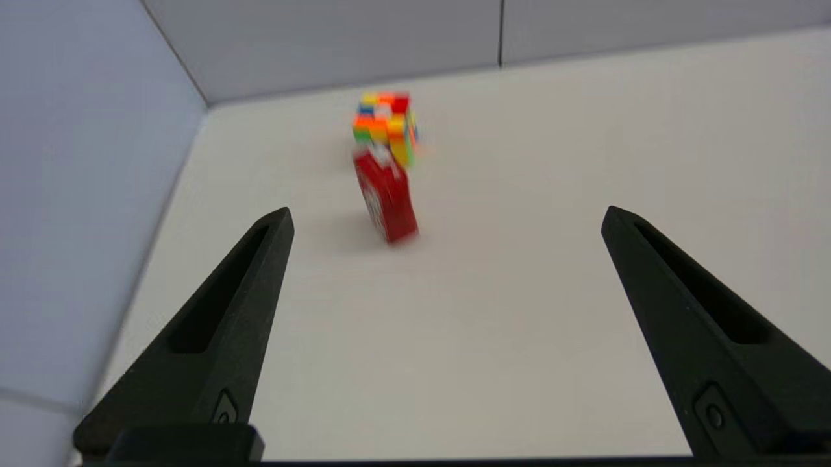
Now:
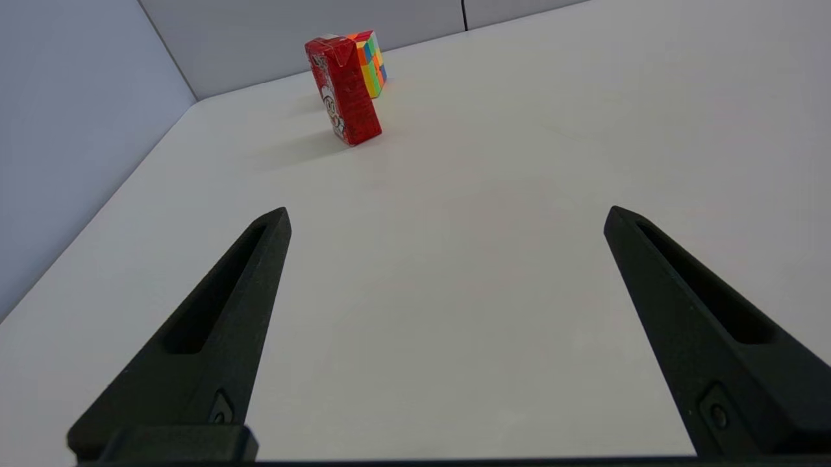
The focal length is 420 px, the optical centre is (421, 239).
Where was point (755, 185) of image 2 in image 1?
hidden
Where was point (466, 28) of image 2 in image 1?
[500, 62]
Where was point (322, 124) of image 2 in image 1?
[357, 195]
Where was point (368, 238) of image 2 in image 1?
[417, 383]
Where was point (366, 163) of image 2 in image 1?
[407, 273]
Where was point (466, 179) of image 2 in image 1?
[501, 324]
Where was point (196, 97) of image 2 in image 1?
[208, 103]
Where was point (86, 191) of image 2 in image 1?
[129, 256]
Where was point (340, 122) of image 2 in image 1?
[384, 225]
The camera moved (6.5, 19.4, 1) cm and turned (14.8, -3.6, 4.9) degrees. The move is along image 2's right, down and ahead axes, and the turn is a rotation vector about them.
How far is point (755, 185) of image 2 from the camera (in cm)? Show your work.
Same point in image 1: hidden, so can't triangulate
Estimated depth ≈ 23.9 cm
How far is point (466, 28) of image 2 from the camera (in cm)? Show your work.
Same point in image 1: (500, 62)
Lens distortion: small
With the camera's turn undone = (500, 62) rotated by (-14.8, 3.6, -4.9) degrees = (511, 171)
Shift in y = 171 − 28 = 143 px
Pixels from centre = 171 − 239 = -68 px
Depth = (focal length × move down − pixels from centre × move ahead) ÷ shift = (420 × 19.4 − (-68) × 1) ÷ 143 = (8148 − (-68)) ÷ 143 = 8216 ÷ 143 = 57.5 cm
